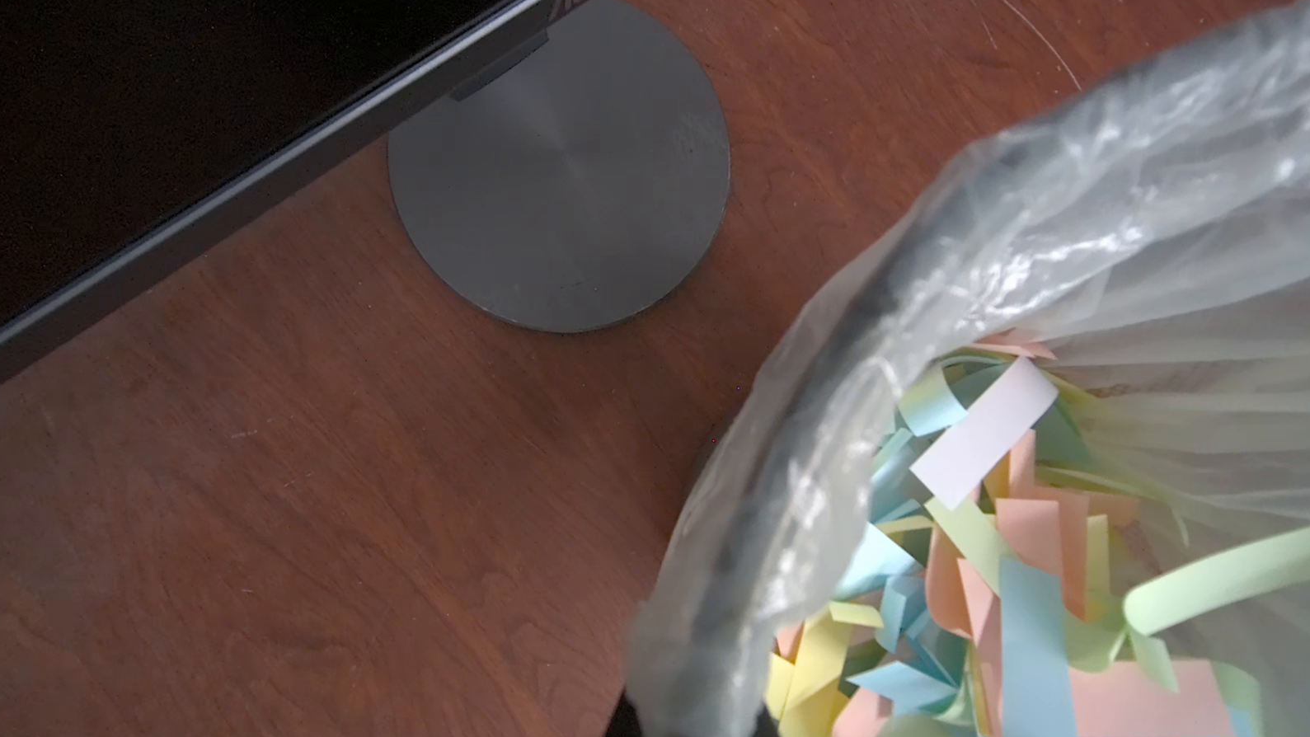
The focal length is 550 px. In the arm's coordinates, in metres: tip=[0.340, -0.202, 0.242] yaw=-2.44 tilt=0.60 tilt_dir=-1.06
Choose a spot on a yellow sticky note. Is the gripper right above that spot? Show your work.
Yellow sticky note: at (862, 615)
Where the gripper would land: (698, 675)
Gap right in the picture ≈ 0.066 m
Gap up in the picture ≈ -0.018 m, after correcting for the viewing angle (in raw pixels, the point is above the landing spot)
Picture right, in the arm's axes = (cos(yaw), sin(yaw)) = (cos(-2.44), sin(-2.44)) = (-0.764, -0.645)
Picture up, in the arm's axes = (-sin(yaw), cos(yaw)) = (0.645, -0.764)
Move = gap right × picture right + gap up × picture up = 0.066 × (-0.764, -0.645) + (-0.018) × (0.645, -0.764) = (-0.062, -0.029) m
New position = tip + move = (0.340, -0.202) + (-0.062, -0.029) = (0.278, -0.231) m
Distance to move = √((-0.062)² + (-0.029)²) = 0.068 m
Lined up (within 0.02 m)? 0.068 ≥ 0.02, so no
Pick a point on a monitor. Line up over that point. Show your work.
Monitor: at (180, 31)
Where the gripper would land: (698, 675)
Gap right in the picture ≈ -0.109 m
Gap up in the picture ≈ 0.118 m
Picture right, in the arm's axes = (cos(yaw), sin(yaw)) = (cos(-2.44), sin(-2.44)) = (-0.764, -0.645)
Picture up, in the arm's axes = (-sin(yaw), cos(yaw)) = (0.645, -0.764)
Move = gap right × picture right + gap up × picture up = -0.109 × (-0.764, -0.645) + 0.118 × (0.645, -0.764) = (0.159, -0.020) m
New position = tip + move = (0.340, -0.202) + (0.159, -0.020) = (0.499, -0.222) m
Distance to move = √(0.159² + (-0.020)²) = 0.160 m
Lined up to begin with (within 0.02 m)? 0.160 ≥ 0.02, so no
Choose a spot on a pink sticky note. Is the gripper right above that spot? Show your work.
Pink sticky note: at (1126, 708)
Where the gripper would land: (698, 675)
Gap right in the picture ≈ 0.128 m
Gap up in the picture ≈ -0.033 m
Picture right, in the arm's axes = (cos(yaw), sin(yaw)) = (cos(-2.44), sin(-2.44)) = (-0.764, -0.645)
Picture up, in the arm's axes = (-sin(yaw), cos(yaw)) = (0.645, -0.764)
Move = gap right × picture right + gap up × picture up = 0.128 × (-0.764, -0.645) + (-0.033) × (0.645, -0.764) = (-0.119, -0.057) m
New position = tip + move = (0.340, -0.202) + (-0.119, -0.057) = (0.221, -0.259) m
Distance to move = √((-0.119)² + (-0.057)²) = 0.132 m
Lined up (within 0.02 m)? 0.132 ≥ 0.02, so no
